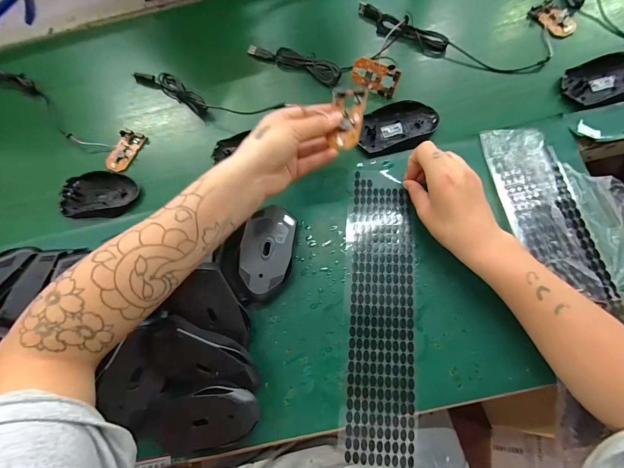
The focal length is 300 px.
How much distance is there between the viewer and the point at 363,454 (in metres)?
0.307

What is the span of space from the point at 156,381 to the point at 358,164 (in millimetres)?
353

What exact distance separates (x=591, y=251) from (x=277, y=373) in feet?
1.245

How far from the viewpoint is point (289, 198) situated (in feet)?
1.326

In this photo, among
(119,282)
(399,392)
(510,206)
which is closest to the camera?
(119,282)

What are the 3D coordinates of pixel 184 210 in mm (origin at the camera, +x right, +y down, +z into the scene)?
(-109, -20, 254)

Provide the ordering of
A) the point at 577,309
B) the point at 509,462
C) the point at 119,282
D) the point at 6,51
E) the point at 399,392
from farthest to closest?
the point at 509,462 > the point at 6,51 > the point at 399,392 > the point at 577,309 > the point at 119,282

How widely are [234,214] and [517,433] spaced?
2.733 feet

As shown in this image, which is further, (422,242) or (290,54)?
(290,54)

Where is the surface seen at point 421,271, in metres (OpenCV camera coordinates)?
(0.129, 0.045, 0.351)

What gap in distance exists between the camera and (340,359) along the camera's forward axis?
33.2 centimetres

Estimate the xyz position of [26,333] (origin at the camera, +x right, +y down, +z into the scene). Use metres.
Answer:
(-0.207, 0.072, 0.215)

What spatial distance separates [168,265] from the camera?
253 millimetres

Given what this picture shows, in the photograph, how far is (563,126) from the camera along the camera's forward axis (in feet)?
1.284

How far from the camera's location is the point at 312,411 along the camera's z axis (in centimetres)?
31.9

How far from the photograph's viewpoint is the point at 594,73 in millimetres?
413

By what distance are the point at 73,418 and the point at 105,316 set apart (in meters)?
0.069

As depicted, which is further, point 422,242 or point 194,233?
point 422,242

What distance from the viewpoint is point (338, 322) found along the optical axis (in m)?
0.343

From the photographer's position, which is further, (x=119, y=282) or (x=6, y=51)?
(x=6, y=51)

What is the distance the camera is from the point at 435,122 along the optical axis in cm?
41.0

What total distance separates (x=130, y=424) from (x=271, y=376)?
14.7 cm
